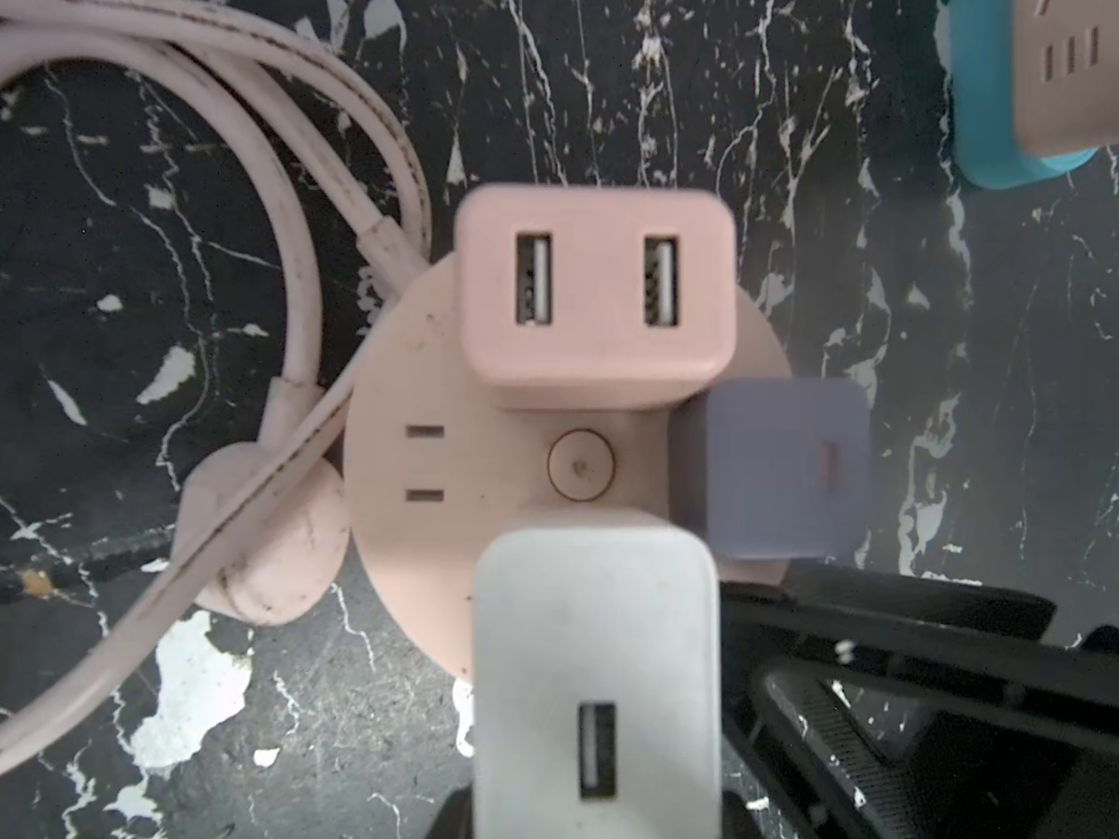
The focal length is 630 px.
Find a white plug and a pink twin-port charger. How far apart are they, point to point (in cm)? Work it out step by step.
White plug: at (599, 755), depth ~ 8.0 cm
Pink twin-port charger: at (599, 301), depth ~ 9.2 cm
Difference across the image ~ 5.7 cm
Depth difference = 9.2 - 8.0 = 1.2 cm
Total distance = sqrt(difference across the image**2 + depth difference**2) = sqrt(5.7**2 + 1.2**2) = 5.8 cm
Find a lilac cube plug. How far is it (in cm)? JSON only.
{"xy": [781, 465], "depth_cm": 10.5}
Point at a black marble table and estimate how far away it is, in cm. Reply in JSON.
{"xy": [987, 357], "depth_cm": 22.5}
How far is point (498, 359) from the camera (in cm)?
9.2
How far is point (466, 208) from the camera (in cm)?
9.2
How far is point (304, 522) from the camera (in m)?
0.142
